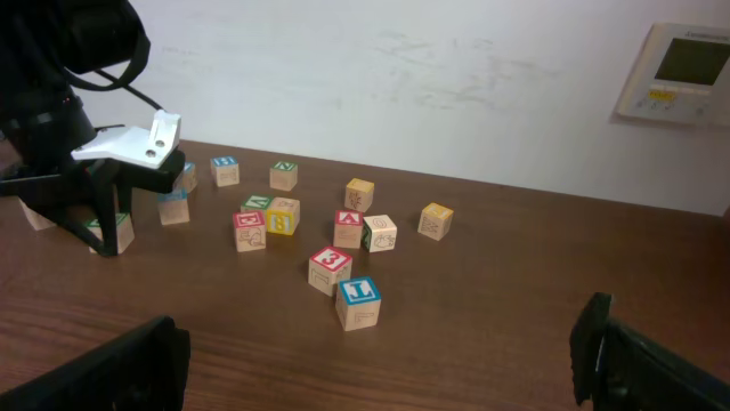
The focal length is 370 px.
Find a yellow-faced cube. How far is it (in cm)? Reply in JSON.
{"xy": [437, 216], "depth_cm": 44.5}
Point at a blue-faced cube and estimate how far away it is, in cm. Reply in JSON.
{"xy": [358, 296], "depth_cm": 31.0}
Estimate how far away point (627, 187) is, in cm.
60.6
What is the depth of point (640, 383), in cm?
7.0
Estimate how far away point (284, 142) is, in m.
0.626
